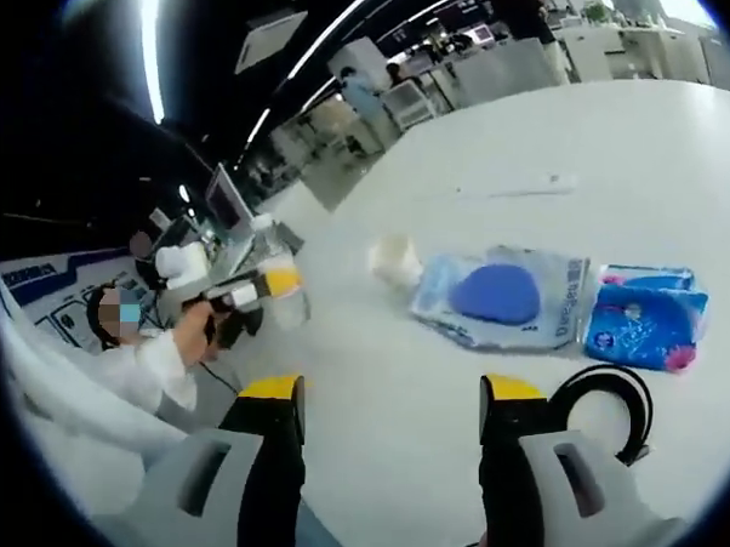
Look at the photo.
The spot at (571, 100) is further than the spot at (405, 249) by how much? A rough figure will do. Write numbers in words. three inches
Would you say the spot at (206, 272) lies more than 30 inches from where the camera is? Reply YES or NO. NO
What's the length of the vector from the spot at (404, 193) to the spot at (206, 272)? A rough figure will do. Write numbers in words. nineteen inches
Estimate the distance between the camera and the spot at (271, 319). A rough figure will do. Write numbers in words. twenty-five inches
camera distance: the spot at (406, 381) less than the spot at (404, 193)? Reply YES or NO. YES
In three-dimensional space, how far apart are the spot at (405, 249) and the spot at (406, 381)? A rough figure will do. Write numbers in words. seven inches
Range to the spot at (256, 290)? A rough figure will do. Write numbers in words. twelve inches
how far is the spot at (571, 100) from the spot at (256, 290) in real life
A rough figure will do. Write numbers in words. thirty-four inches
